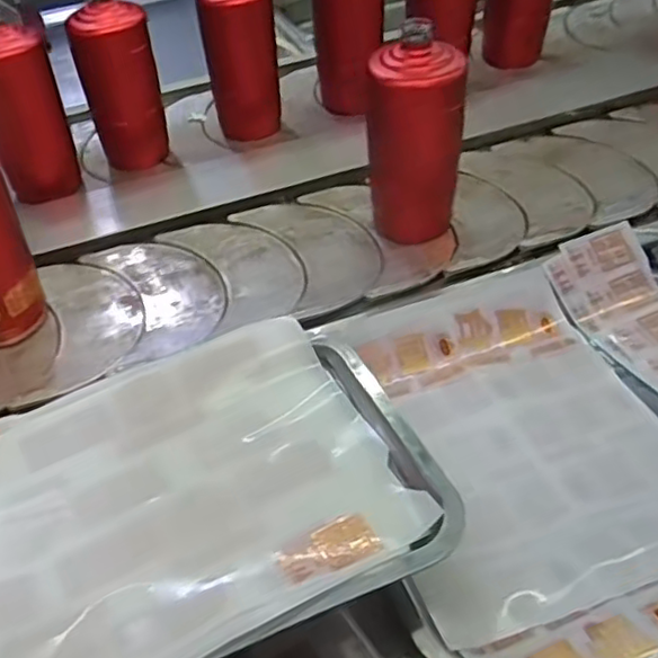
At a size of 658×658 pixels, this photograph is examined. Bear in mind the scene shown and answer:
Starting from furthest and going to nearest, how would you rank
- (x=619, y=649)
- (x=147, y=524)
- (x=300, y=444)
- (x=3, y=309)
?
(x=3, y=309)
(x=300, y=444)
(x=147, y=524)
(x=619, y=649)

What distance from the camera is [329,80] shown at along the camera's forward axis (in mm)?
858

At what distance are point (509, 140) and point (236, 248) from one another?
33.8 centimetres

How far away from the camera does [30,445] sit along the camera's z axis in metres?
0.469

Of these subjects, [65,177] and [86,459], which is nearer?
[86,459]

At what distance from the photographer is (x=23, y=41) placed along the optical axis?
25.83 inches

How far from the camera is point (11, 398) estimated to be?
54.3cm

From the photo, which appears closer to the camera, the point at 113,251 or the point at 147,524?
the point at 147,524

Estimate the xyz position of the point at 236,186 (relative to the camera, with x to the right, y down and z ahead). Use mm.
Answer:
(-98, -150, 735)

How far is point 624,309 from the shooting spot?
24.59 inches

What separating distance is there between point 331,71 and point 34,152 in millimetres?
363

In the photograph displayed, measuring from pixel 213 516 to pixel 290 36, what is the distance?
0.863m

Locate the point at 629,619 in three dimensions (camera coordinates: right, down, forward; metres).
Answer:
(0.164, 0.159, 0.414)

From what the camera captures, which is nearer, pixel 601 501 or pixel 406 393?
pixel 601 501

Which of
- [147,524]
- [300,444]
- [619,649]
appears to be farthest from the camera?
[300,444]

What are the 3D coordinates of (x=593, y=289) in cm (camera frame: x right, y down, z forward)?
(22.8, -3.6, 63.3)

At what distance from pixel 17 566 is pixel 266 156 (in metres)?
0.502

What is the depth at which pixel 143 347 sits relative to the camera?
23.12 inches

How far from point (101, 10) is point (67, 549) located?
52.5 centimetres

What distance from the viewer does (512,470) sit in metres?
0.517

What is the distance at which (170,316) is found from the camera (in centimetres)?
61.8

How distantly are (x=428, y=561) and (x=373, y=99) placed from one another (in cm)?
37.9

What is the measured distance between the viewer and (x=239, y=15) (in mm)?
731
